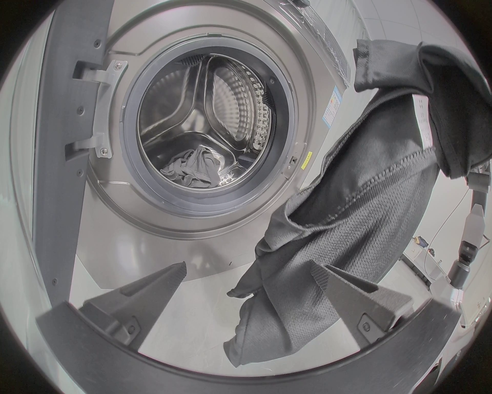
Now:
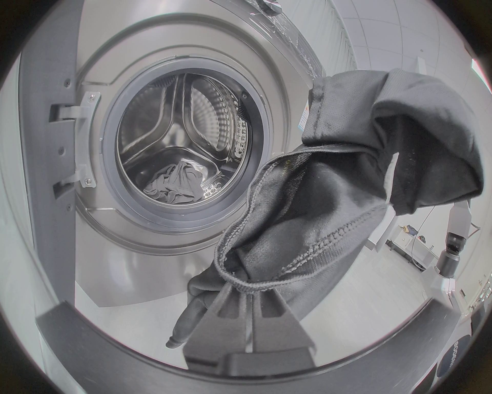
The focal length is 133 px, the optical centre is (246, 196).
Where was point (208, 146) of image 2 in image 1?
[227, 135]
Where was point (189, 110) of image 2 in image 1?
[210, 98]
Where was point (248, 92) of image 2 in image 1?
[276, 77]
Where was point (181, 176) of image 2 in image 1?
[199, 161]
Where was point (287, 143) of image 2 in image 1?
[311, 133]
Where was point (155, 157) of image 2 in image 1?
[173, 142]
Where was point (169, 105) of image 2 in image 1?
[191, 92]
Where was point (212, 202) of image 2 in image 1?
[228, 189]
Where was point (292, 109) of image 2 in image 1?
[317, 100]
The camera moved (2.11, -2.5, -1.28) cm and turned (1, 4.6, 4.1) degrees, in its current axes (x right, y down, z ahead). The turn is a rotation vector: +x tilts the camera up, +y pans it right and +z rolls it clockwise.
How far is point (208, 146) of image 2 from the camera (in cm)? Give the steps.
Match in image 1: (227, 135)
Lens distortion: small
Corrected for the turn = (227, 135) rotated by (-1, -4.6, -4.1) degrees = (212, 139)
Disparity in y = 139 − 146 = -7 px, too small to triangulate
Depth ≈ 52.8 cm
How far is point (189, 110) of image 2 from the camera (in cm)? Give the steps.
Match in image 1: (210, 98)
Lens distortion: too large to triangulate
Depth ≈ 40.0 cm
